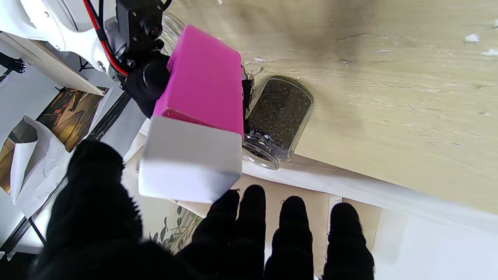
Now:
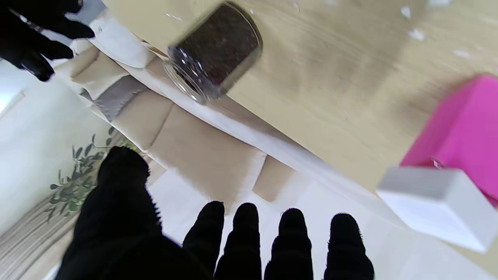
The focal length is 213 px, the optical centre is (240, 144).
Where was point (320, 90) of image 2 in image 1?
[388, 123]
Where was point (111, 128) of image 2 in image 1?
[179, 208]
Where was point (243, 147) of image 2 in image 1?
[314, 196]
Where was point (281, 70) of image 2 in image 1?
[339, 116]
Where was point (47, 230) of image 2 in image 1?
out of view
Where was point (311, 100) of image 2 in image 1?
[380, 135]
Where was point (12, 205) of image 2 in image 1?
out of view
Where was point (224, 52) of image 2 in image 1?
[285, 119]
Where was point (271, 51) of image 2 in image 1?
[324, 102]
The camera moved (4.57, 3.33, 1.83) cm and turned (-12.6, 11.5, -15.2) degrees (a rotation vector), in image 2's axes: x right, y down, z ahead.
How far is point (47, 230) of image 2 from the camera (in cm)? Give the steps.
In image 1: out of view, so can't triangulate
Depth by eye ~ 61.7 cm
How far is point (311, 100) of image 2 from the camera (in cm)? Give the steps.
In image 1: (380, 135)
Lens distortion: small
Corrected for the turn = (380, 135) rotated by (12.6, -11.5, 15.2) degrees = (331, 120)
Disparity in x = 331 - 311 = 20 px
Pixels from centre = 331 - 240 = 91 px
Depth = (focal length * move right - pixels from centre * move ahead) / disparity = (213 * 4.57 - 91 * 1.83) / 20 = (973.41 - 166.53) / 20 = 806.88 / 20 = 40.3 cm
